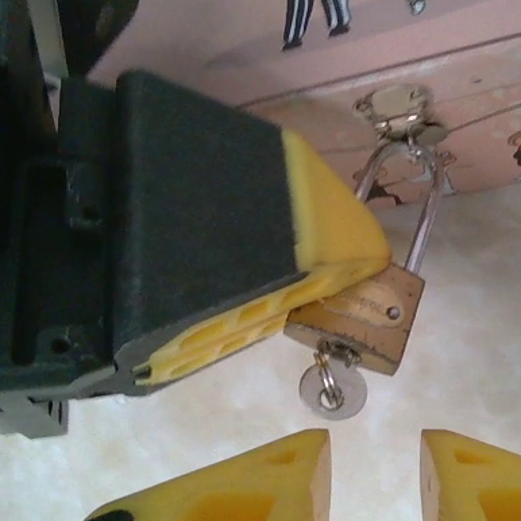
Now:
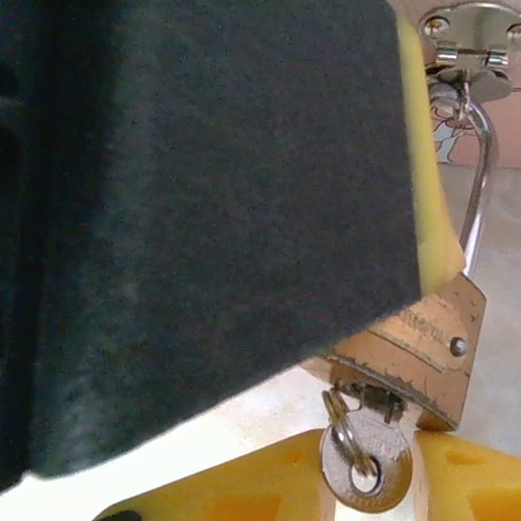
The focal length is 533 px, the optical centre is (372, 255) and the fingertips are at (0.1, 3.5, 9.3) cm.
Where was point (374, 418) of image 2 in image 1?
[339, 365]
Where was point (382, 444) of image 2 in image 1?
[347, 383]
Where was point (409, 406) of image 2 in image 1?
[362, 356]
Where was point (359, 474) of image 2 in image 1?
[327, 398]
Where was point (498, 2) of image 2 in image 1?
[394, 84]
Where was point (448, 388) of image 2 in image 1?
[386, 339]
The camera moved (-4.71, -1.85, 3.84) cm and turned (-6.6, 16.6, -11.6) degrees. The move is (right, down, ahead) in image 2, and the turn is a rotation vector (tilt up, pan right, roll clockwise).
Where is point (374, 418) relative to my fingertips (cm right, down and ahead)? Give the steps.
Same point in image 1: (339, 365)
Lens distortion: small
Corrected for the turn = (339, 365) rotated by (6.6, -16.6, 11.6) degrees = (162, 282)
Shift in x = 162 − 374 = -212 px
Pixels from centre = 162 − 372 = -210 px
Depth = (focal length × move right − pixels from centre × move ahead) ÷ shift = (533 × (-4.71) − (-210) × 3.84) ÷ (-212) = (-2510.43 − (-806.4)) ÷ (-212) = -1704.03 ÷ (-212) = 8.0 cm
Right of the camera = (x − centre x) × depth ÷ focal length = (374 − 372) × 8.0 ÷ 533 = 0.0 cm
Down from the camera = (y − centre y) × depth ÷ focal length = (418 − 255) × 8.0 ÷ 533 = 2.4 cm
Offset = (right, down, depth) − fingertips = (0.0, 2.4, 8.0) − (0.1, 3.5, 9.3) = (-0.1, -1.1, -1.3) cm
Between the fingers? maybe
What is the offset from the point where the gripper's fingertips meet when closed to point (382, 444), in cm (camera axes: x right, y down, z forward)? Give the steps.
Same point in image 1: (347, 383)
Lens distortion: small
Corrected for the turn = (347, 383) rotated by (6.6, -16.6, 11.6) degrees = (168, 302)
Shift in x = 168 − 382 = -214 px
Pixels from centre = 168 − 372 = -204 px
Depth = (focal length × move right − pixels from centre × move ahead) ÷ shift = (533 × (-4.71) − (-204) × 3.84) ÷ (-214) = (-2510.43 − (-783.36)) ÷ (-214) = -1727.07 ÷ (-214) = 8.1 cm
Right of the camera = (x − centre x) × depth ÷ focal length = (382 − 372) × 8.1 ÷ 533 = 0.2 cm
Down from the camera = (y − centre y) × depth ÷ focal length = (444 − 255) × 8.1 ÷ 533 = 2.9 cm
Offset = (right, down, depth) − fingertips = (0.2, 2.9, 8.1) − (0.1, 3.5, 9.3) = (0.1, -0.6, -1.2) cm
Between the fingers? maybe
